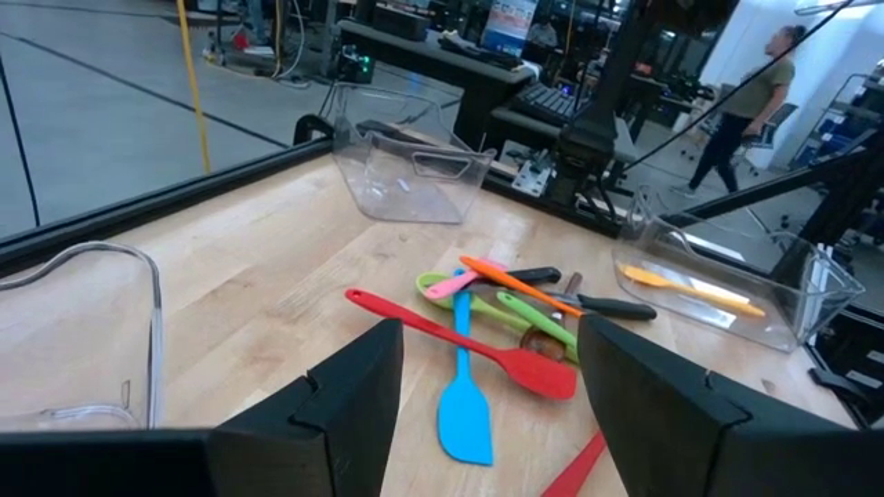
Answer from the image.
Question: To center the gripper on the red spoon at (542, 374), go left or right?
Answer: From what I can see, right.

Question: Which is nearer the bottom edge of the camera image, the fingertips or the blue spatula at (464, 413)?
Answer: The blue spatula at (464, 413) is closer to the bottom edge than the fingertips.

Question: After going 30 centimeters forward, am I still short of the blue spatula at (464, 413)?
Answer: Nope.

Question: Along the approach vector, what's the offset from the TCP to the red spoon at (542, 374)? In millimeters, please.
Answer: That'd be 213 millimeters.

